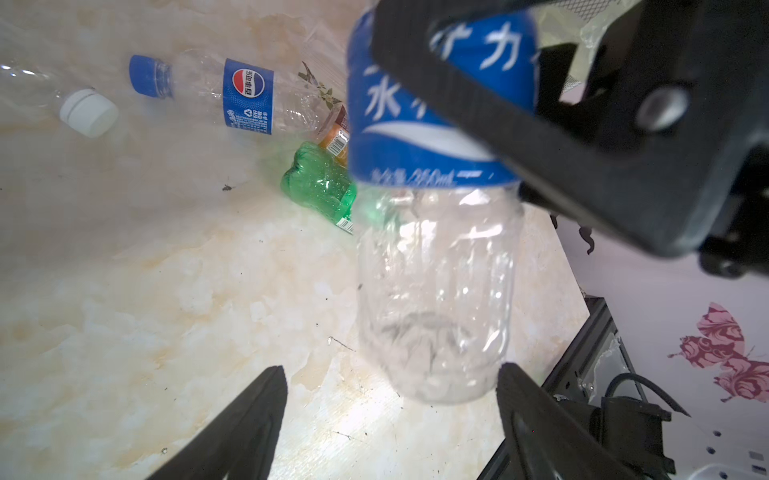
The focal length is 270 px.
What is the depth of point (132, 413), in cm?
20.1
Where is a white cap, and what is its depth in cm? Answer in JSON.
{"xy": [87, 113], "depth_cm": 20.6}
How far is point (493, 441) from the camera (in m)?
0.364
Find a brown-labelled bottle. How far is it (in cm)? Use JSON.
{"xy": [334, 141], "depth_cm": 28.6}
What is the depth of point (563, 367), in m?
0.478
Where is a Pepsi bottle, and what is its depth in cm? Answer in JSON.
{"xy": [247, 97], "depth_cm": 24.8}
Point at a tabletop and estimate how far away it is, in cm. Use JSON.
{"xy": [166, 269], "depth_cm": 23.0}
